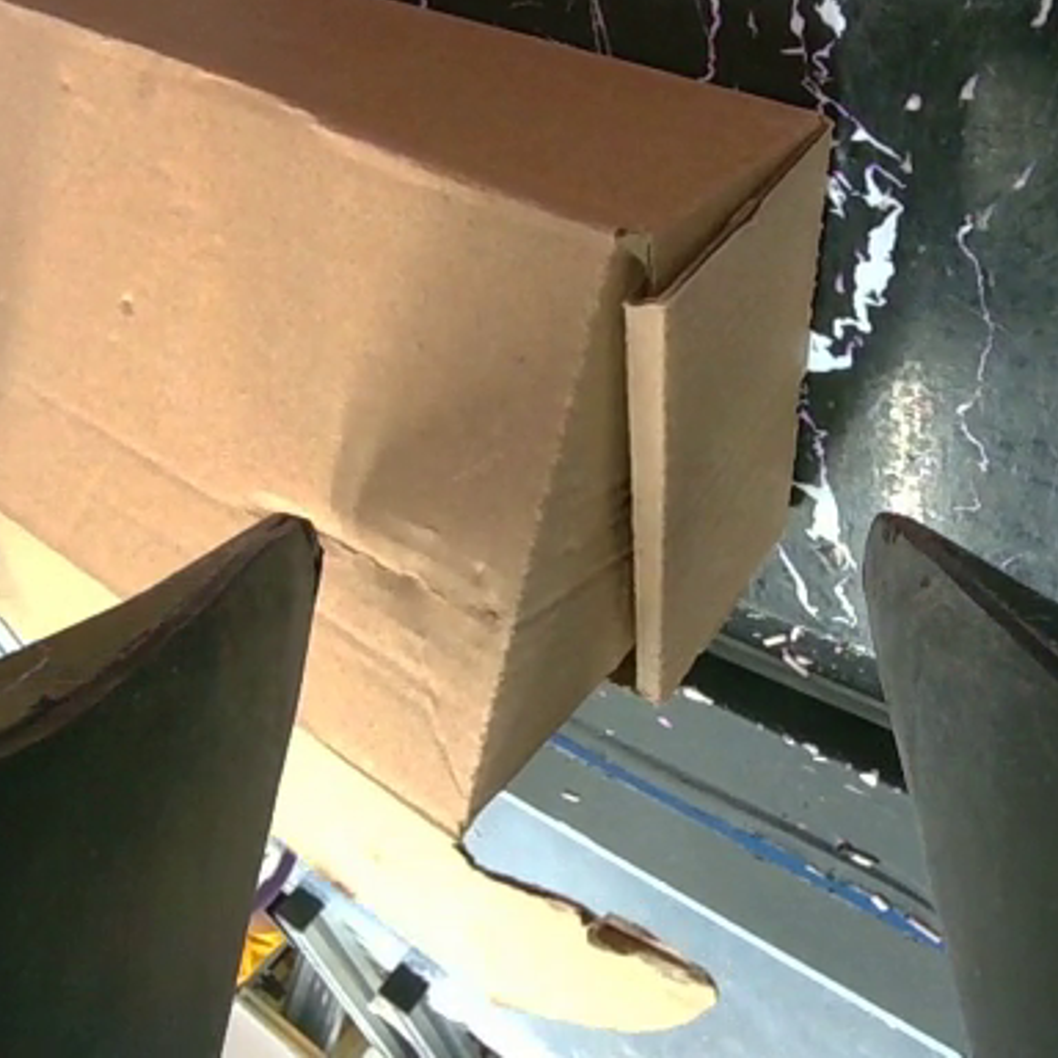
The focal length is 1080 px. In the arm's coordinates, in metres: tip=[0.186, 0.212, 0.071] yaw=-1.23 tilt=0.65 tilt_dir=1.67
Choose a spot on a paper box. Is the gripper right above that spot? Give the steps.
Paper box: at (238, 243)
Going straight down, the gripper lands at: (593, 548)
Offset right in the picture: about -0.064 m
Offset up in the picture: about 0.027 m
Picture right, in the arm's axes = (cos(yaw), sin(yaw)) = (cos(-1.23), sin(-1.23)) = (0.334, -0.942)
Picture up, in the arm's axes = (-sin(yaw), cos(yaw)) = (0.942, 0.334)
Move = offset right * picture right + offset up * picture up = -0.064 * (0.334, -0.942) + 0.027 * (0.942, 0.334) = (0.004, 0.069) m
Target = tip + move = (0.186, 0.212) + (0.004, 0.069) = (0.190, 0.281) m
Length of the move = sqrt(0.004^2 + 0.069^2) = 0.069 m
Lined up (within 0.02 m)? 0.069 >= 0.02, so no
